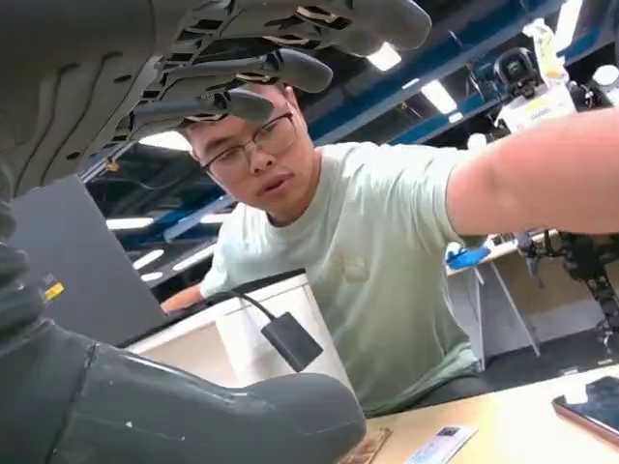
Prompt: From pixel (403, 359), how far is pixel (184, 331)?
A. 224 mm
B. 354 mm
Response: B

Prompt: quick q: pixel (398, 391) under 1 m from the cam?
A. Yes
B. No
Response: A

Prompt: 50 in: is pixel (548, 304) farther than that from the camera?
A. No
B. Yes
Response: B

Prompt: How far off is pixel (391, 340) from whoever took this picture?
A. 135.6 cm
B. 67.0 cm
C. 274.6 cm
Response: B

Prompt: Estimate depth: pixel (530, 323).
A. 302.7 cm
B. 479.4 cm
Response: A

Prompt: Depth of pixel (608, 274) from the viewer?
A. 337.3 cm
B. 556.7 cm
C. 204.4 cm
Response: C

